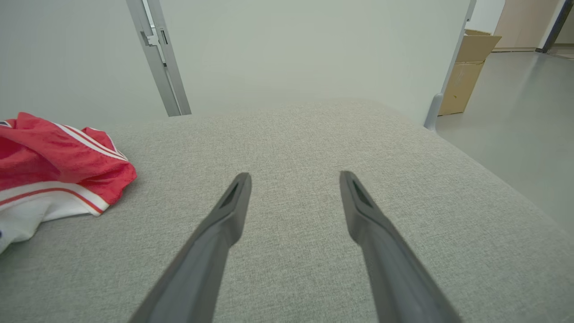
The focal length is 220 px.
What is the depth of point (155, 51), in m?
0.64
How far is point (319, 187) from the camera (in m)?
0.26
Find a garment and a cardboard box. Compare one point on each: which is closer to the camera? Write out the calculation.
Garment: pixel (66, 172), depth: about 21.4 cm
Cardboard box: pixel (479, 43), depth: about 117.6 cm
Comparison: 21.4 < 117.6
Answer: garment
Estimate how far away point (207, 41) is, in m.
0.65
